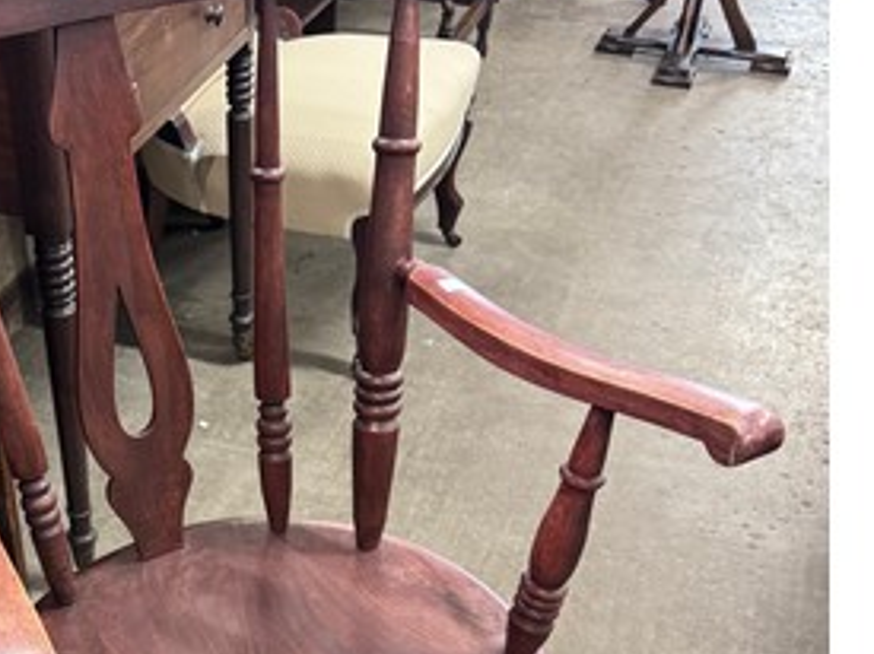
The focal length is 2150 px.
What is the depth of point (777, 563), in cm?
202.3
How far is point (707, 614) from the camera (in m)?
1.954
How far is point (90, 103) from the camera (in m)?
1.338
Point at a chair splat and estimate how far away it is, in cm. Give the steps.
Pixel: (122, 287)
Endpoints: (84, 26), (154, 553)
Size in the image = sqrt((154 - 84)**2 + (553 - 26)**2) = 532 px
True size ~ 34.3 cm
Distance = focal length * true size / size in the image = 2150 * 34.3 / 532 = 138.6 cm
